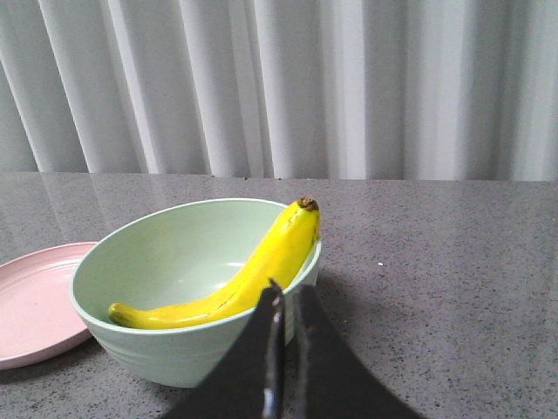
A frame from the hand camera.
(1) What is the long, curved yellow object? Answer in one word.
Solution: Banana
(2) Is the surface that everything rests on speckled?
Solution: Yes, it is speckled.
(3) distance from camera to point [85, 257]? Reply in plain English.
Solution: Point [85, 257] sits about 35.7 centimeters away.
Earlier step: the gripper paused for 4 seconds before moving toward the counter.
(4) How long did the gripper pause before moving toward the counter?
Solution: The gripper paused for 4 seconds.
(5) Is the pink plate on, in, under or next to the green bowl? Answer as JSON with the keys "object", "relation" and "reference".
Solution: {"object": "pink plate", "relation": "next to", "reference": "green bowl"}
(6) Is the banana located at [245, 283] at a shallower depth than point [24, 127]? Write 1 for yes and 0 for no.
Solution: 1
(7) Distance, point [370, 182] to the banana located at [245, 283]? Reply in plain English.
Solution: Close to 39.5 centimeters.
